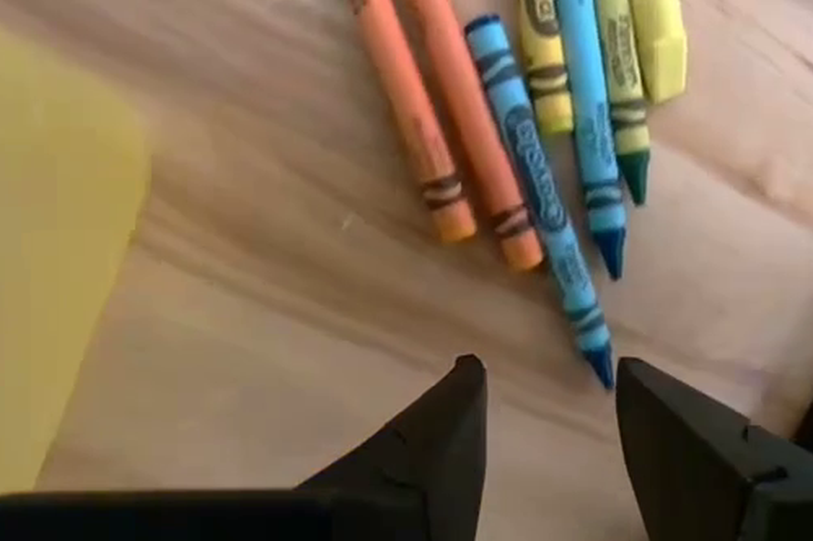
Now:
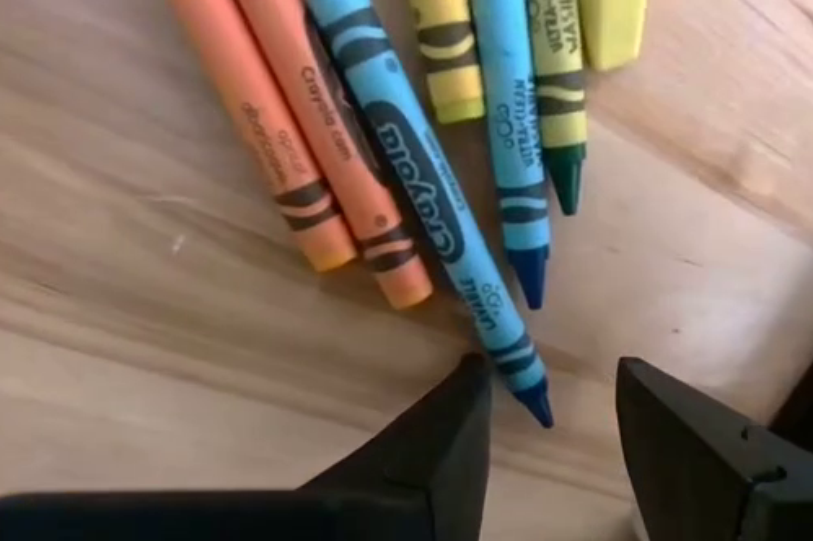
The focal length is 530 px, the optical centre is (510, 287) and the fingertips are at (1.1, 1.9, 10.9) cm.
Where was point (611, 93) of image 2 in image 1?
[664, 119]
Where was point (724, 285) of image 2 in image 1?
[761, 275]
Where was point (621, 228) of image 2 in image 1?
[675, 222]
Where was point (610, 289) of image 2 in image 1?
[669, 272]
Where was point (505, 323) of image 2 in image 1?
[587, 288]
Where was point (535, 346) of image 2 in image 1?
[606, 317]
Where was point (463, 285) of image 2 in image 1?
[558, 256]
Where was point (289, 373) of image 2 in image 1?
[410, 330]
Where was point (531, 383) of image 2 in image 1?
[600, 344]
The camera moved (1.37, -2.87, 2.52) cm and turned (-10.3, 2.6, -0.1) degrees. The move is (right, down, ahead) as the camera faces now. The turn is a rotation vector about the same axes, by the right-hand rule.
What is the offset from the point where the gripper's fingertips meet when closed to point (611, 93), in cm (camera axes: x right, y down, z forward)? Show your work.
Same point in image 1: (664, 119)
Lens distortion: small
With the camera's turn undone = (664, 119) rotated by (10.3, -2.6, 0.1) degrees = (649, 10)
Shift in y = 10 - 93 = -83 px
Pixels from centre = 10 - 287 = -277 px
Depth = (focal length × move down - pixels from centre × move ahead) / shift = (530 × (-2.87) - (-277) × 2.52) / (-83) = (-1521.1 - (-698.04)) / (-83) = -823.06 / (-83) = 9.9 cm
Right of the camera = (x - centre x) × depth / focal length = (611 - 510) × 9.9 / 530 = 1.9 cm
Down from the camera = (y - centre y) × depth / focal length = (93 - 287) × 9.9 / 530 = -3.6 cm
From the fingertips = (right, down, depth) - fingertips = (1.9, -3.6, 9.9) - (1.1, 1.9, 10.9) = (0.8, -5.5, -1.0) cm
If I closed now, would that point be between the fingertips? no
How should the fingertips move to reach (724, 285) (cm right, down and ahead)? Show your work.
Same point in image 1: (761, 275)
Lens distortion: small
With the camera's turn undone = (761, 275) rotated by (10.3, -2.6, 0.1) degrees = (737, 180)
Shift in y = 180 - 285 = -105 px
Pixels from centre = 180 - 287 = -107 px
Depth = (focal length × move down - pixels from centre × move ahead) / shift = (530 × (-2.87) - (-107) × 2.52) / (-105) = (-1521.1 - (-269.64)) / (-105) = -1251.46 / (-105) = 11.9 cm
Right of the camera = (x - centre x) × depth / focal length = (724 - 510) × 11.9 / 530 = 4.8 cm
Down from the camera = (y - centre y) × depth / focal length = (285 - 287) × 11.9 / 530 = 0.0 cm
From the fingertips = (right, down, depth) - fingertips = (4.8, 0.0, 11.9) - (1.1, 1.9, 10.9) = (3.7, -1.9, 1.0) cm
If I closed now, would that point be between the fingertips? no
